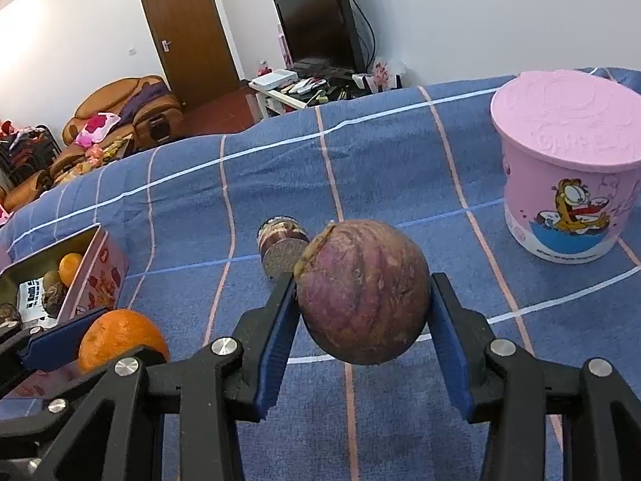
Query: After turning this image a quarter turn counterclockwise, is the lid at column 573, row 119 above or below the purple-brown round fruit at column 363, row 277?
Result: above
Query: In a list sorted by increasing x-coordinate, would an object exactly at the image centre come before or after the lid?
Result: before
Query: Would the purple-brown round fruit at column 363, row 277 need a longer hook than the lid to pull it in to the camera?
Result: no
